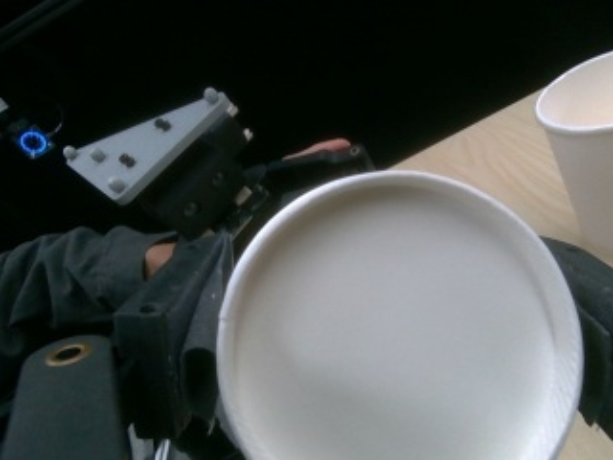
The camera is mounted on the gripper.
[request] Is pixel (12, 238) nearer than 140 centimetres to the camera or not?
[reply] Yes.
[request] ok so pixel (378, 290) and pixel (18, 313), which one is further away from the camera in this shot
[reply] Pixel (18, 313).
[request] Tell me how far into the scene pixel (20, 225) sits, measured from the camera.
[reply] 105.3 centimetres.
[request] What is the distance between the camera and pixel (328, 163)?
[reply] 24.4 centimetres.
